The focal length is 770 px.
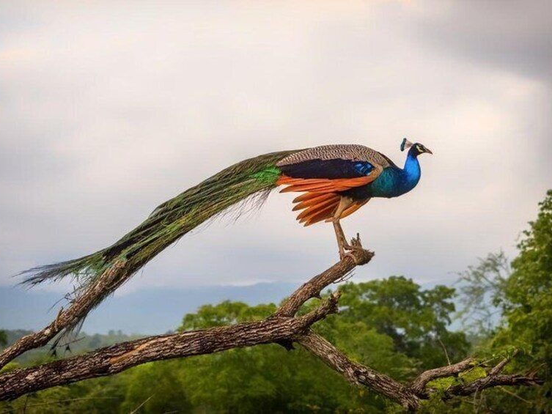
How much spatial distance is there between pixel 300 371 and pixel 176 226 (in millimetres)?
19885

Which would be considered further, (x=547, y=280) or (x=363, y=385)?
(x=547, y=280)

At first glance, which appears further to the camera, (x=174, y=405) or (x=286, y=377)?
(x=174, y=405)

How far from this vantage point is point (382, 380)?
10.3 m

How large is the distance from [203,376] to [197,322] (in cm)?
208

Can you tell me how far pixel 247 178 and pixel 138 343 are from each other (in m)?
2.65

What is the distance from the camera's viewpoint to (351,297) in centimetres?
3643

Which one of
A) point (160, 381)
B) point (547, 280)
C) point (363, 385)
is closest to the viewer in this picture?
point (363, 385)

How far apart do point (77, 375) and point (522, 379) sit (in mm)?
6003

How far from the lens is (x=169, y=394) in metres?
33.5

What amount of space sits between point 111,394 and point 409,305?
15.3m

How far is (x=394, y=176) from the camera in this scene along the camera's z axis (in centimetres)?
1069

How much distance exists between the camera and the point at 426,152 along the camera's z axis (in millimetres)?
11079

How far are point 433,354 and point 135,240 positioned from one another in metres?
26.8

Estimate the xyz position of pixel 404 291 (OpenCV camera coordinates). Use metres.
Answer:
(6.45, 4.27, 38.94)

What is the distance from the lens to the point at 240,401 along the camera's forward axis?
2877cm

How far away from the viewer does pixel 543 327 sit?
24969 mm

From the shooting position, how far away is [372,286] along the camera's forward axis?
39.0m

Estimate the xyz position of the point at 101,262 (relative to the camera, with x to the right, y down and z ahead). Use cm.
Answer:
(-230, 73, 1015)

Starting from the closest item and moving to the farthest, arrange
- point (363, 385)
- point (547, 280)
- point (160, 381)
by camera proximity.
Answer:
point (363, 385), point (547, 280), point (160, 381)

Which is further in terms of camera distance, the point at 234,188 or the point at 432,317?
the point at 432,317

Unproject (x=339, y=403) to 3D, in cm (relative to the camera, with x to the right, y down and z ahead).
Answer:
(232, 714, 2811)

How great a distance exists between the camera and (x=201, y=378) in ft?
92.9
